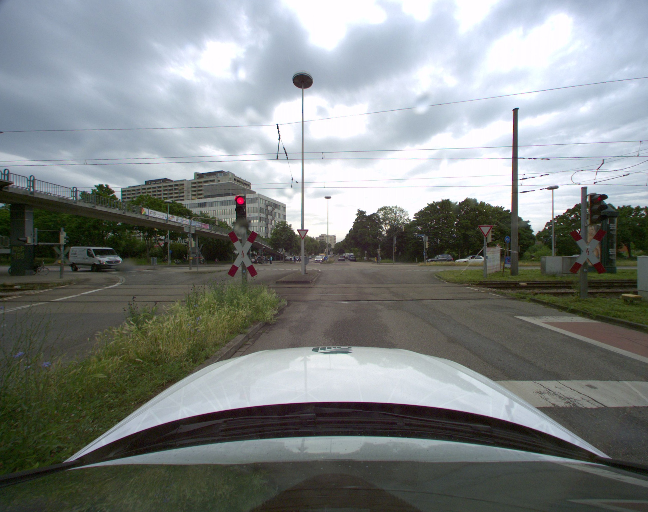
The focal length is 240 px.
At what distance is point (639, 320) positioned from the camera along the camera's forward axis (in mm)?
5068

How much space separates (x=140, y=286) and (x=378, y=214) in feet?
212

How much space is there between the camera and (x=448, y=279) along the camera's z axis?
46.8ft

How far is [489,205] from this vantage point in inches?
2122

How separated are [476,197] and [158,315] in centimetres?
6200

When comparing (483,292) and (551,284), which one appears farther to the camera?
(551,284)

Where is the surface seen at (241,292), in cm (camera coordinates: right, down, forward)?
(-221, 96, 613)

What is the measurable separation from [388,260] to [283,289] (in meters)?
48.6

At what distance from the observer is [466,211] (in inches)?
2054

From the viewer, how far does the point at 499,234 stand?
50193 mm

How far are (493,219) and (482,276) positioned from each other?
44.7 metres

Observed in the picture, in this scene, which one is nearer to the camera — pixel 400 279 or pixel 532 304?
pixel 532 304

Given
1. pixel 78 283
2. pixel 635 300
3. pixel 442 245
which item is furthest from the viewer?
pixel 442 245

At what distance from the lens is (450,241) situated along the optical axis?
179ft

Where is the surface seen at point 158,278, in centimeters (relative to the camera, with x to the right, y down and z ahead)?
(-1149, 158, 1634)

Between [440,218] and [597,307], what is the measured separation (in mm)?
49312

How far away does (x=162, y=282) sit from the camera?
14.4m

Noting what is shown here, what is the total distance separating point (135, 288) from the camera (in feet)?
39.2

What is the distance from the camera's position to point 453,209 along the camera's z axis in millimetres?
52108

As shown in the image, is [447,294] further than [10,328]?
Yes

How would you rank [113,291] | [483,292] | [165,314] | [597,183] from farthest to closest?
[597,183] → [113,291] → [483,292] → [165,314]

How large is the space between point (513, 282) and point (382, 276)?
7.25 m

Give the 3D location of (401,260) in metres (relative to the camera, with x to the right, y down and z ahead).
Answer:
(18.59, 1.40, 61.73)
